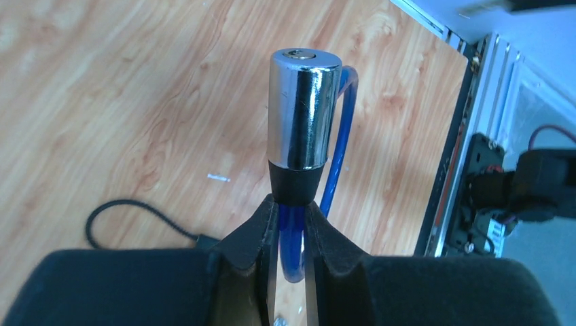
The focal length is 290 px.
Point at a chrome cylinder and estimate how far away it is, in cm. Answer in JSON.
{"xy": [305, 68], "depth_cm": 9.4}
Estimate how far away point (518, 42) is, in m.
0.550
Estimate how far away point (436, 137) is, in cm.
46.7
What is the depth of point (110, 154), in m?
0.308
